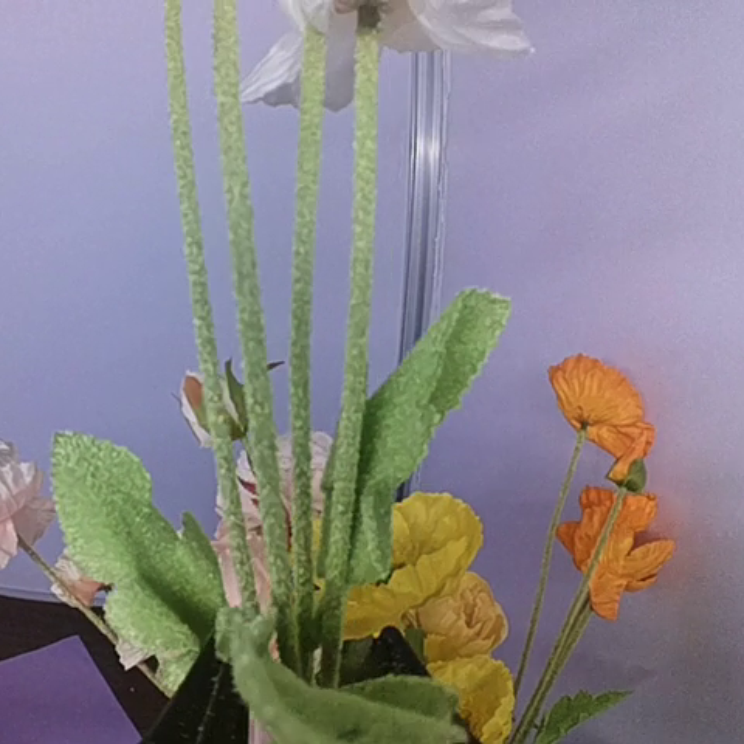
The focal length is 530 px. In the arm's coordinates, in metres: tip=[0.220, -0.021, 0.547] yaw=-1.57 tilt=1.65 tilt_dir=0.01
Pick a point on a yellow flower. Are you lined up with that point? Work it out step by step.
Yellow flower: at (479, 678)
Spot straight below the gripper: (307, 650)
Offset right in the image: about 0.067 m
Offset up in the image: about 0.048 m, after correcting for the viewing angle (in raw pixels, the point is below the landing spot)
Image right, in the arm's axes = (cos(yaw), sin(yaw)) = (cos(-1.57), sin(-1.57)) = (0.001, -1.000)
Image up, in the arm's axes = (-sin(yaw), cos(yaw)) = (1.000, 0.001)
Move = offset right * image right + offset up * image up = 0.067 * (0.001, -1.000) + 0.048 * (1.000, 0.001) = (0.048, -0.067) m
New position = tip + move = (0.220, -0.021) + (0.048, -0.067) = (0.268, -0.088) m
Distance to move = sqrt(0.048^2 + (-0.067)^2) = 0.082 m
Lined up (within 0.02 m)? 0.082 >= 0.02, so no
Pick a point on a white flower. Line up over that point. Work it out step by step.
White flower: at (10, 507)
Spot straight below the gripper: (307, 650)
Offset right in the image: about -0.127 m
Offset up in the image: about 0.099 m
Image right, in the arm's axes = (cos(yaw), sin(yaw)) = (cos(-1.57), sin(-1.57)) = (0.001, -1.000)
Image up, in the arm's axes = (-sin(yaw), cos(yaw)) = (1.000, 0.001)
Move = offset right * image right + offset up * image up = -0.127 * (0.001, -1.000) + 0.099 * (1.000, 0.001) = (0.099, 0.127) m
New position = tip + move = (0.220, -0.021) + (0.099, 0.127) = (0.319, 0.106) m
Distance to move = sqrt(0.099^2 + 0.127^2) = 0.161 m
Lined up to begin with (within 0.02 m)? 0.161 >= 0.02, so no
